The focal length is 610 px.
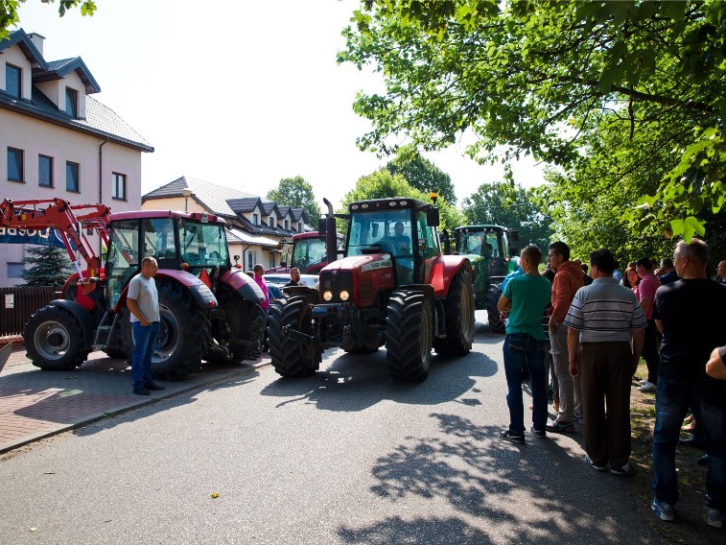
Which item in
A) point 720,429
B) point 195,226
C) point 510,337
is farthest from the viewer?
point 195,226

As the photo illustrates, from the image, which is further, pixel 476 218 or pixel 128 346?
pixel 476 218

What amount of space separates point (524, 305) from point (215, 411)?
387 cm

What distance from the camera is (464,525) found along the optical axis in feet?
13.2

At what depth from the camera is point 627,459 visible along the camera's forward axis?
16.5 ft

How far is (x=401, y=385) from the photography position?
8.70 metres

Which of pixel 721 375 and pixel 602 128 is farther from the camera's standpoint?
pixel 602 128

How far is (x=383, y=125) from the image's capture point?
11409 mm

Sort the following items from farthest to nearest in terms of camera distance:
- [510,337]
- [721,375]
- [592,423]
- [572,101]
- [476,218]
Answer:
[476,218] > [572,101] > [510,337] > [592,423] > [721,375]

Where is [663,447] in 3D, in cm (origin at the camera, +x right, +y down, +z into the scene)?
(208, 121, 422)

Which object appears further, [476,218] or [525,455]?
[476,218]

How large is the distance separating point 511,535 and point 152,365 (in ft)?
22.3

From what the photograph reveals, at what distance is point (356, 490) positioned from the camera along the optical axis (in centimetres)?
464

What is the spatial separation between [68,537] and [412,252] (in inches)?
283

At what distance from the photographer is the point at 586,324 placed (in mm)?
5114

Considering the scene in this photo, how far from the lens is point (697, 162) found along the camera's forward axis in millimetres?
4030

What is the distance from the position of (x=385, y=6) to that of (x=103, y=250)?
287 inches

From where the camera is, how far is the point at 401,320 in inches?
331

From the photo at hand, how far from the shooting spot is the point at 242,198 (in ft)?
153

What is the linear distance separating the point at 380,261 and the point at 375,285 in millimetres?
456

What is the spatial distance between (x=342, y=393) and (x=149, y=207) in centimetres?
3557

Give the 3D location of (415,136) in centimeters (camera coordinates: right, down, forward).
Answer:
(96, -247, 1113)

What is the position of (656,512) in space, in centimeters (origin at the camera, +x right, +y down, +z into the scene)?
(201, 164, 415)
